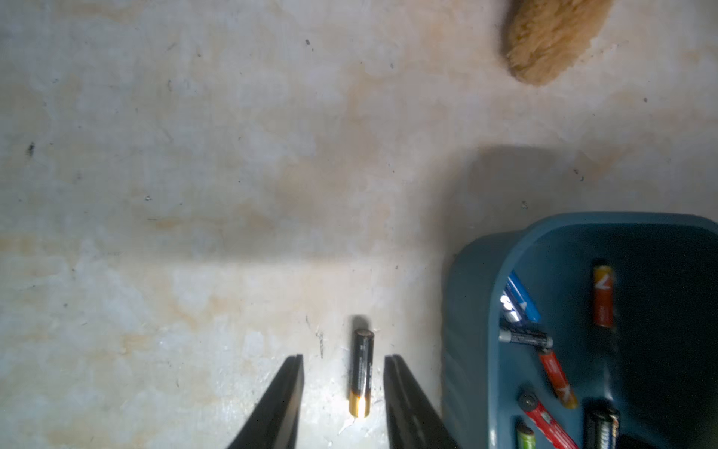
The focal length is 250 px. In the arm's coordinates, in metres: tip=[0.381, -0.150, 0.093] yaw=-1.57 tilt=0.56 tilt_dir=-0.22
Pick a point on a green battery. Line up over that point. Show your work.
Green battery: at (524, 434)
Spot straight below the gripper: (334, 313)
Offset right in the image ≈ 0.136 m
Offset up in the image ≈ -0.081 m
Image right, in the arm's axes = (cos(yaw), sin(yaw)) = (cos(-1.57), sin(-1.57)) = (0.001, -1.000)
Image up, in the arm's axes = (-sin(yaw), cos(yaw)) = (1.000, 0.001)
Move = offset right × image right + offset up × image up = 0.136 × (0.001, -1.000) + (-0.081) × (1.000, 0.001) = (-0.081, -0.136) m
Target = tip + move = (0.381, -0.150) + (-0.081, -0.136) = (0.300, -0.286) m
Length of the move = √((-0.081)² + (-0.136)²) = 0.158 m
Lined up to begin with (within 0.02 m)? 0.158 ≥ 0.02, so no
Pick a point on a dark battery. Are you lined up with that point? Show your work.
Dark battery: at (362, 347)
Spot straight below the gripper: (334, 313)
Offset right in the image ≈ 0.018 m
Offset up in the image ≈ -0.017 m
Image right, in the arm's axes = (cos(yaw), sin(yaw)) = (cos(-1.57), sin(-1.57)) = (0.001, -1.000)
Image up, in the arm's axes = (-sin(yaw), cos(yaw)) = (1.000, 0.001)
Move = offset right × image right + offset up × image up = 0.018 × (0.001, -1.000) + (-0.017) × (1.000, 0.001) = (-0.017, -0.018) m
Target = tip + move = (0.381, -0.150) + (-0.017, -0.018) = (0.364, -0.168) m
Length of the move = √((-0.017)² + (-0.018)²) = 0.025 m
Lined up (within 0.02 m)? 0.025 ≥ 0.02, so no
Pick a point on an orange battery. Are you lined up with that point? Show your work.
Orange battery: at (559, 382)
Spot straight below the gripper: (334, 313)
Offset right in the image ≈ 0.162 m
Offset up in the image ≈ -0.048 m
Image right, in the arm's axes = (cos(yaw), sin(yaw)) = (cos(-1.57), sin(-1.57)) = (0.001, -1.000)
Image up, in the arm's axes = (-sin(yaw), cos(yaw)) = (1.000, 0.001)
Move = offset right × image right + offset up × image up = 0.162 × (0.001, -1.000) + (-0.048) × (1.000, 0.001) = (-0.048, -0.162) m
Target = tip + move = (0.381, -0.150) + (-0.048, -0.162) = (0.333, -0.312) m
Length of the move = √((-0.048)² + (-0.162)²) = 0.169 m
Lined up (within 0.02 m)? 0.169 ≥ 0.02, so no
